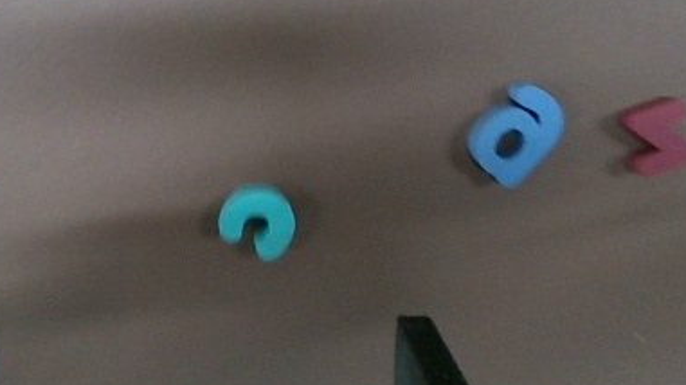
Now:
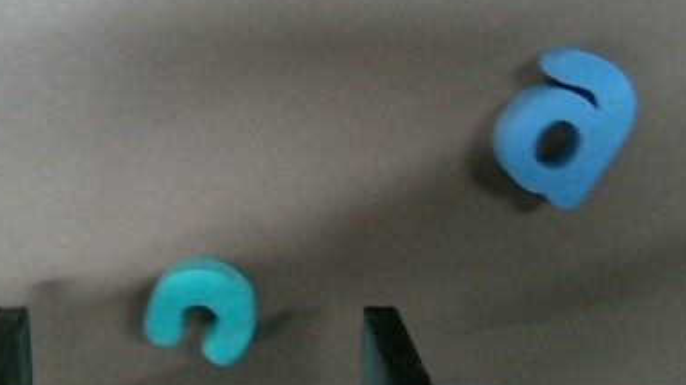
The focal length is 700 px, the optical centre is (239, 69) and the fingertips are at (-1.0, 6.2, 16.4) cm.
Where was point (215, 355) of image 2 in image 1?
[263, 253]
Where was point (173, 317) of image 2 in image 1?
[240, 220]
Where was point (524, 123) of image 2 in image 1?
[492, 127]
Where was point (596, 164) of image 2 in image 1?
[531, 161]
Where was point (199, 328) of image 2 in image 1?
[252, 232]
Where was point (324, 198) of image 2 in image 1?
[350, 155]
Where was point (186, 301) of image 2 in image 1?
[249, 210]
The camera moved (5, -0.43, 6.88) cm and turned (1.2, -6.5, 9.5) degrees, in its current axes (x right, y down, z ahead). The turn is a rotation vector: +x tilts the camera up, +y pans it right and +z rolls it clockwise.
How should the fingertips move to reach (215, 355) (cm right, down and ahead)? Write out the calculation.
Same point in image 1: (263, 253)
Lens distortion: small
Without the rotation = (263, 253) rotated by (-1.2, 6.5, -9.5) degrees = (375, 258)
Disparity in x = 375 - 215 = 160 px
Pixels from centre = 375 - 239 = 136 px
Depth = (focal length × move right - pixels from centre × move ahead) / disparity = (700 × 5 - 136 × 6.88) / 160 = (3500 - 935.68) / 160 = 2564.32 / 160 = 16.0 cm
Right of the camera = (x - centre x) × depth / focal length = (215 - 239) × 16.0 / 700 = -0.5 cm
Down from the camera = (y - centre y) × depth / focal length = (355 - 69) × 16.0 / 700 = 6.5 cm
Offset = (right, down, depth) - fingertips = (-0.5, 6.5, 16.0) - (-1.0, 6.2, 16.4) = (0.5, 0.3, -0.4) cm
Would the fingertips close on that exact spot? yes
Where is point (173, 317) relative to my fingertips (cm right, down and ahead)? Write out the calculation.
Same point in image 1: (240, 220)
Lens distortion: small
Without the rotation = (240, 220) rotated by (-1.2, 6.5, -9.5) degrees = (346, 228)
Disparity in x = 346 - 173 = 173 px
Pixels from centre = 346 - 239 = 107 px
Depth = (focal length × move right - pixels from centre × move ahead) / disparity = (700 × 5 - 107 × 6.88) / 173 = (3500 - 736.16) / 173 = 2763.84 / 173 = 16.0 cm
Right of the camera = (x - centre x) × depth / focal length = (173 - 239) × 16.0 / 700 = -1.5 cm
Down from the camera = (y - centre y) × depth / focal length = (317 - 69) × 16.0 / 700 = 5.7 cm
Offset = (right, down, depth) - fingertips = (-1.5, 5.7, 16.0) - (-1.0, 6.2, 16.4) = (-0.5, -0.5, -0.4) cm
Would the fingertips close on that exact spot? yes
